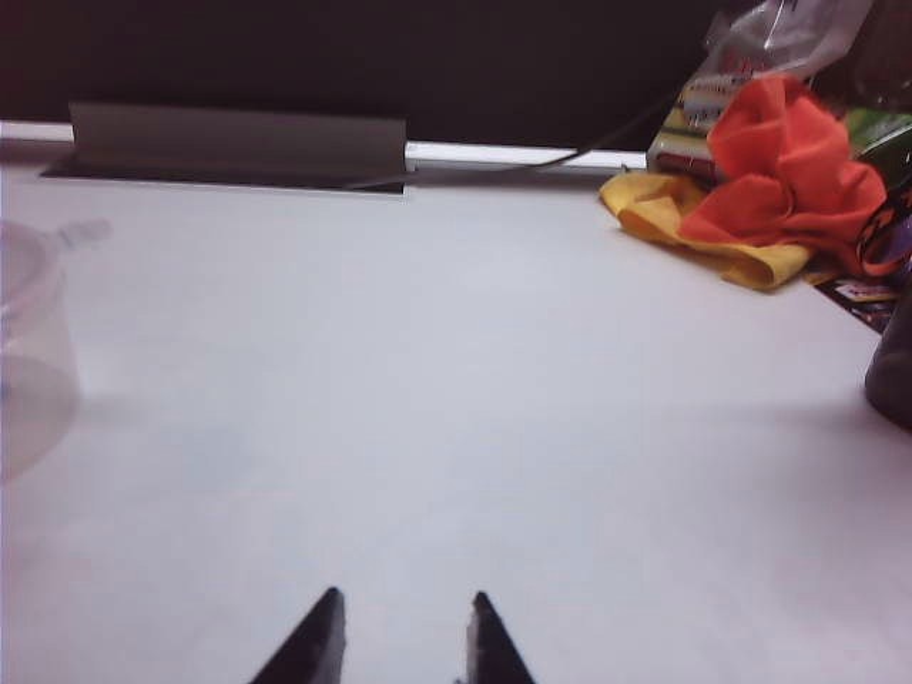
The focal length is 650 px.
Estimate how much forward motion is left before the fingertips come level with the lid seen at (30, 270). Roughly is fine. 9 in
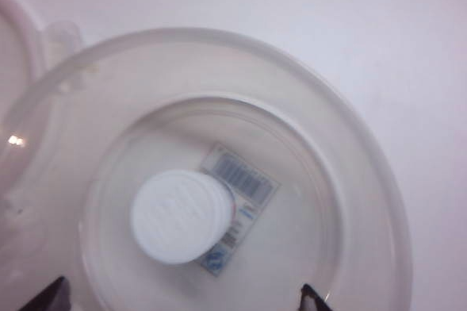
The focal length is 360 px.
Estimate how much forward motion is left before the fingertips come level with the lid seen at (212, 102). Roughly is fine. 5 in
